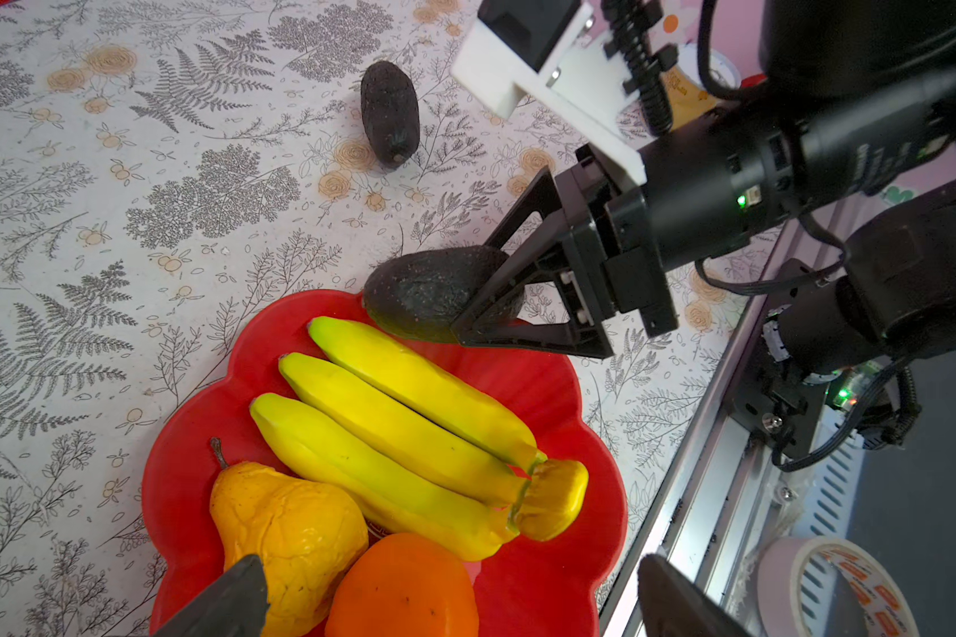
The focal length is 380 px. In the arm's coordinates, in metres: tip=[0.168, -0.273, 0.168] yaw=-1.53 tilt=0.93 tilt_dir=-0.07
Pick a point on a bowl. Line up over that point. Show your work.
Bowl: pixel (533, 590)
Spot straight below the gripper: (431, 553)
Error right in the image ≈ 0.062 m
Error up in the image ≈ -0.019 m
Image right, in the arm's axes = (cos(yaw), sin(yaw)) = (cos(-1.53), sin(-1.53)) = (0.041, -0.999)
Image up, in the arm's axes = (-sin(yaw), cos(yaw)) = (0.999, 0.041)
Move = error right × image right + error up × image up = 0.062 × (0.041, -0.999) + (-0.019) × (0.999, 0.041) = (-0.016, -0.063) m
New position = tip + move = (0.168, -0.273) + (-0.016, -0.063) = (0.152, -0.336) m
Distance to move = √((-0.016)² + (-0.063)²) = 0.065 m
Lined up to begin with (within 0.02 m)? 0.065 ≥ 0.02, so no
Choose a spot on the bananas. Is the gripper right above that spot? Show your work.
Bananas: pixel (397, 437)
Spot straight below the gripper: (431, 553)
Error right in the image ≈ -0.020 m
Error up in the image ≈ 0.056 m
Image right, in the arm's axes = (cos(yaw), sin(yaw)) = (cos(-1.53), sin(-1.53)) = (0.041, -0.999)
Image up, in the arm's axes = (-sin(yaw), cos(yaw)) = (0.999, 0.041)
Move = error right × image right + error up × image up = -0.020 × (0.041, -0.999) + 0.056 × (0.999, 0.041) = (0.055, 0.022) m
New position = tip + move = (0.168, -0.273) + (0.055, 0.022) = (0.223, -0.251) m
Distance to move = √(0.055² + 0.022²) = 0.059 m
Lined up (within 0.02 m)? 0.059 ≥ 0.02, so no
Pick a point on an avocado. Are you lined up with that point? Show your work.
Avocado: pixel (420, 294)
Spot straight below the gripper: (431, 553)
Error right in the image ≈ -0.012 m
Error up in the image ≈ 0.119 m
Image right, in the arm's axes = (cos(yaw), sin(yaw)) = (cos(-1.53), sin(-1.53)) = (0.041, -0.999)
Image up, in the arm's axes = (-sin(yaw), cos(yaw)) = (0.999, 0.041)
Move = error right × image right + error up × image up = -0.012 × (0.041, -0.999) + 0.119 × (0.999, 0.041) = (0.118, 0.017) m
New position = tip + move = (0.168, -0.273) + (0.118, 0.017) = (0.286, -0.256) m
Distance to move = √(0.118² + 0.017²) = 0.119 m
Lined up (within 0.02 m)? 0.119 ≥ 0.02, so no
